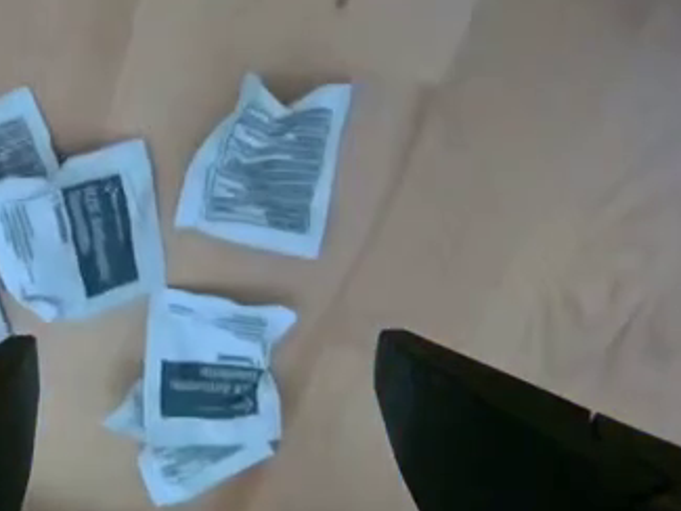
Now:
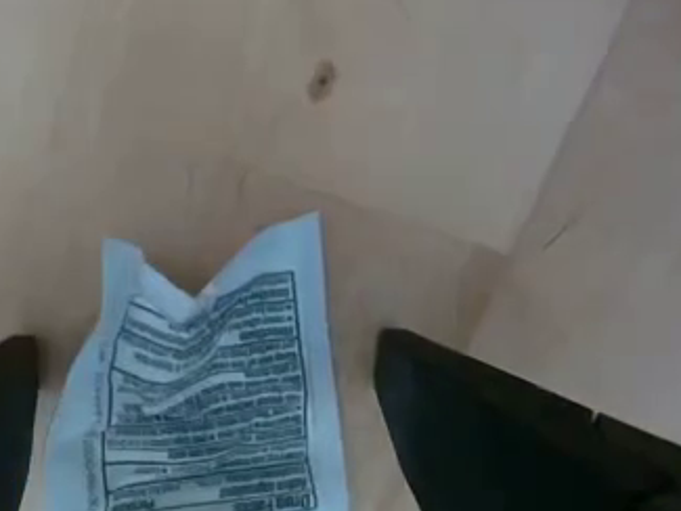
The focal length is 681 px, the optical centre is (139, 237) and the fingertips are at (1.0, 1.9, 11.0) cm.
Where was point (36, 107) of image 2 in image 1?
[195, 18]
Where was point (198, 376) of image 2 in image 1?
[270, 151]
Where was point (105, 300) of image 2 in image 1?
[240, 101]
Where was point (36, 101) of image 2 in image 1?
[195, 15]
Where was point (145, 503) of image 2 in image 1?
[227, 208]
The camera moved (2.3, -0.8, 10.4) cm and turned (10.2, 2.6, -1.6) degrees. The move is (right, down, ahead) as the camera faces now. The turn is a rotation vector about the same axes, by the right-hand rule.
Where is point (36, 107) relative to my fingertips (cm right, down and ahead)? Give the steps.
Same point in image 1: (195, 18)
Lens distortion: small
With the camera's turn undone = (195, 18) rotated by (-10.2, -2.6, 1.6) degrees = (167, 147)
Shift in x = 167 - 36 = 131 px
Pixels from centre = 167 - 139 = 28 px
Depth = (focal length · move right - pixels from centre · move ahead) / shift = (681 · 2.3 - 28 · 10.4) / 131 = (1566.3 - 291.2) / 131 = 1275.1 / 131 = 9.7 cm
Right of the camera = (x - centre x) · depth / focal length = (36 - 139) · 9.7 / 681 = -1.5 cm
Down from the camera = (y - centre y) · depth / focal length = (107 - 237) · 9.7 / 681 = -1.9 cm
Offset = (right, down, depth) - fingertips = (-1.5, -1.9, 9.7) - (1.0, 1.9, 11.0) = (-2.5, -3.8, -1.3) cm
Between the fingers? no
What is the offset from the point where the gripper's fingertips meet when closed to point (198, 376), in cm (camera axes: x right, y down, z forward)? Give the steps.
Same point in image 1: (270, 151)
Lens distortion: small
With the camera's turn undone = (270, 151) rotated by (-10.2, -2.6, 1.6) degrees = (238, 276)
Shift in y = 276 - 376 = -100 px
Pixels from centre = 276 - 237 = 39 px
Depth = (focal length · move down - pixels from centre · move ahead) / shift = (681 · (-0.8) - 39 · 10.4) / (-100) = (-544.8 - 405.6) / (-100) = -950.4 / (-100) = 9.5 cm
Right of the camera = (x - centre x) · depth / focal length = (198 - 139) · 9.5 / 681 = 0.8 cm
Down from the camera = (y - centre y) · depth / focal length = (376 - 237) · 9.5 / 681 = 1.9 cm
Offset = (right, down, depth) - fingertips = (0.8, 1.9, 9.5) - (1.0, 1.9, 11.0) = (-0.2, 0.0, -1.5) cm
Between the fingers? yes
